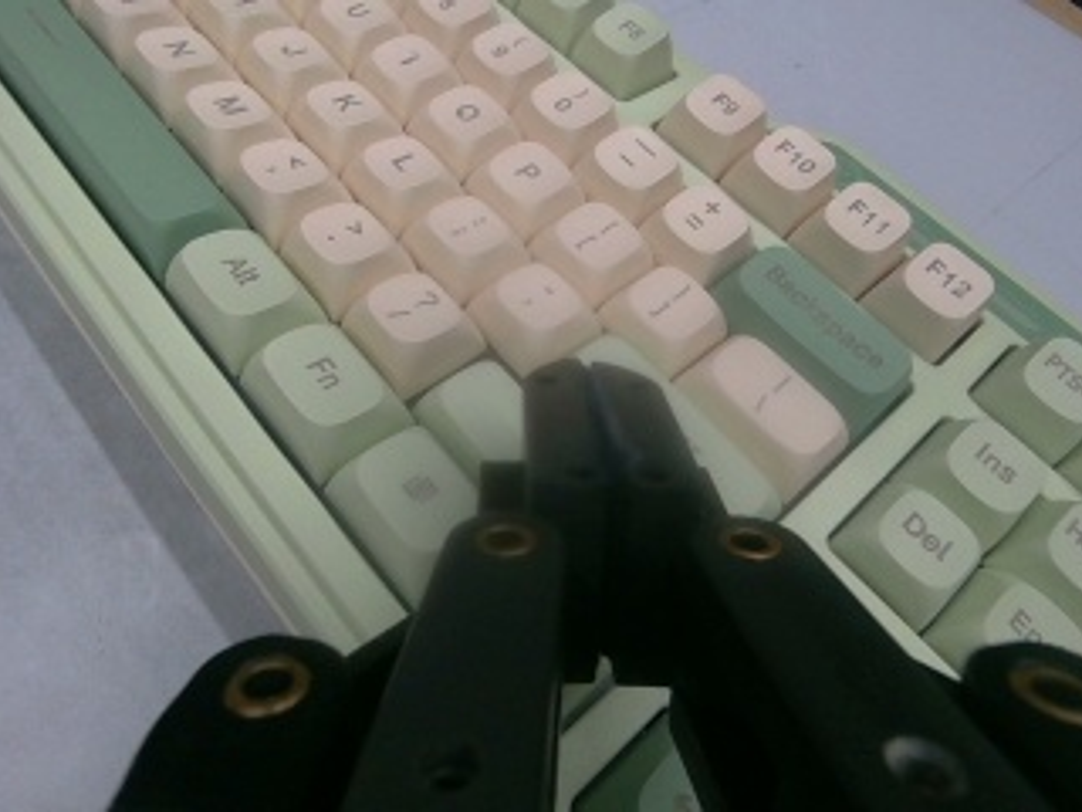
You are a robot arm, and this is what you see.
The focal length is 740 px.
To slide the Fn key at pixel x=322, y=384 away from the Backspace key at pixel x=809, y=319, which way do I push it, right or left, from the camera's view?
left
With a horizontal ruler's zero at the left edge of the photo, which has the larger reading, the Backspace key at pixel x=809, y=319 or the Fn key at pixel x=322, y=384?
the Backspace key
